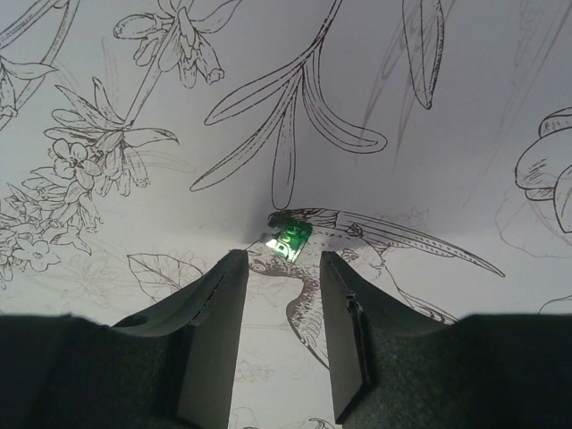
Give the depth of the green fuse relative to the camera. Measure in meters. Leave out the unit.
0.15
